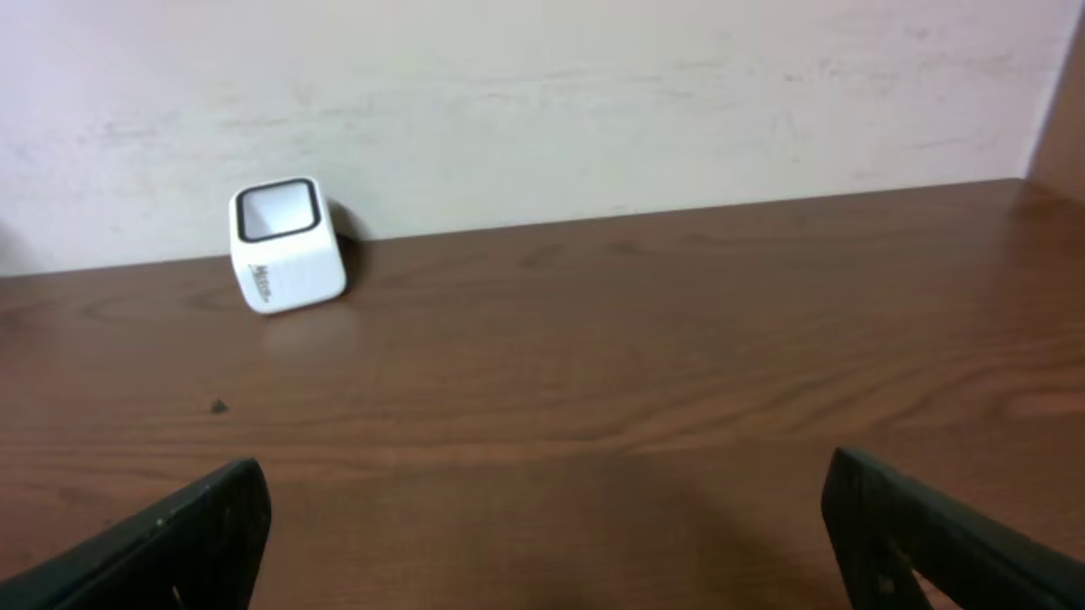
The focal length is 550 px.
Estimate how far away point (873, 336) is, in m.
0.378
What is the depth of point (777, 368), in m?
0.360
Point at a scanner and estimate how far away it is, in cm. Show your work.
Pixel: (285, 249)
Edge pixels: (231, 258), (335, 232)
Size in the image = √((335 − 231)² + (258 − 232)²) = 107 px
Physical size ≈ 8.7 cm
Depth = focal length × physical size / size in the image = 550 × 8.7 / 107 = 44.7 cm
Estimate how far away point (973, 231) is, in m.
0.495
